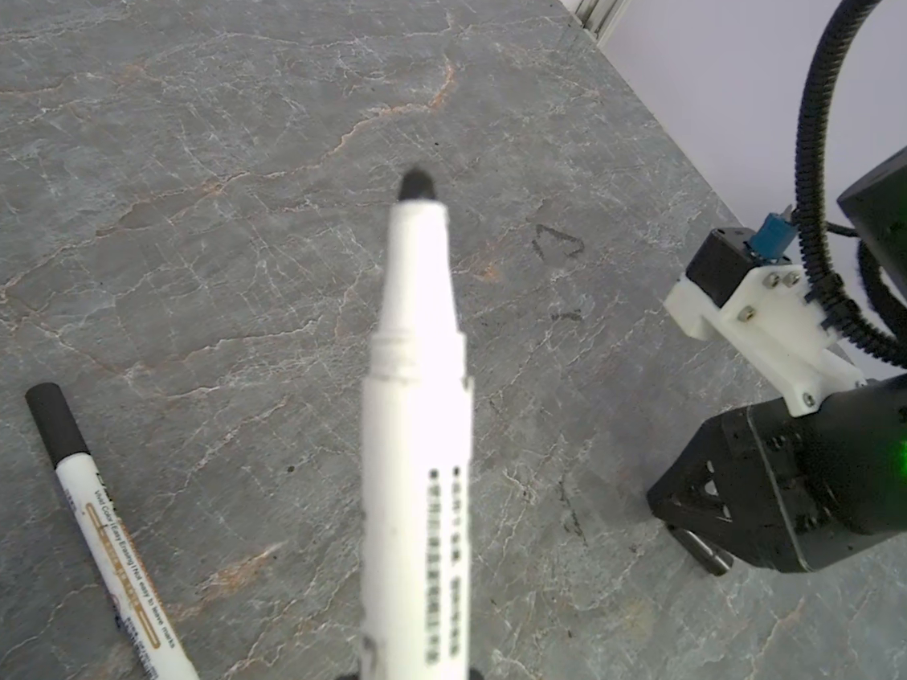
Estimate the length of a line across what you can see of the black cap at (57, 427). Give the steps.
Real size ≈ 3.3 cm
Endpoints: (39, 384), (69, 456)
Apparent size = sqrt((69 - 39)^2 + (456 - 384)^2) = 78 px
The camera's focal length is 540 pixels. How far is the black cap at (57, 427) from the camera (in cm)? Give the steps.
Depth = focal length * real size / apparent size = 540 * 3.3 / 78 = 22.8 cm
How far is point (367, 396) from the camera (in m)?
0.06
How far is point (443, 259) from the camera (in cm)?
6.2
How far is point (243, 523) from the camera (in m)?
0.24
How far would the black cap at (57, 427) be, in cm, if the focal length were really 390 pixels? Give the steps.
Depth = focal length * real size / apparent size = 390 * 3.3 / 78 = 16.5 cm
